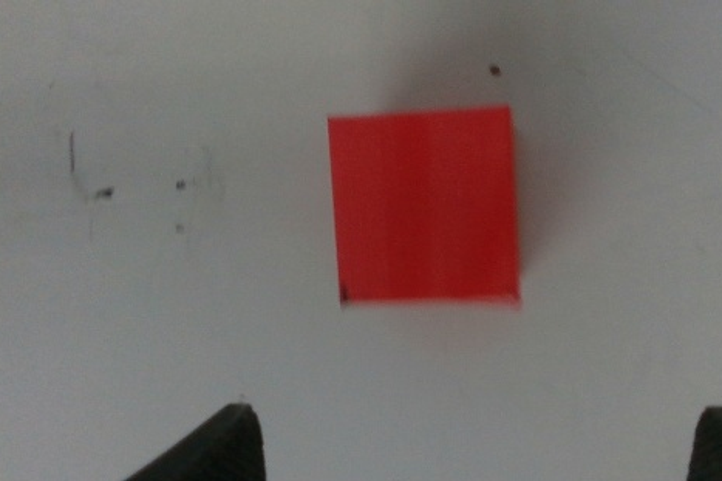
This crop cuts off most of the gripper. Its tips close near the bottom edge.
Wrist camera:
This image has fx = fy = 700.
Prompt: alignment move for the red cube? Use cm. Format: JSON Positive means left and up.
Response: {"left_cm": 0.9, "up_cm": 2.6}

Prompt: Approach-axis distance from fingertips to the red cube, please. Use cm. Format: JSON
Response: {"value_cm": 7.9}

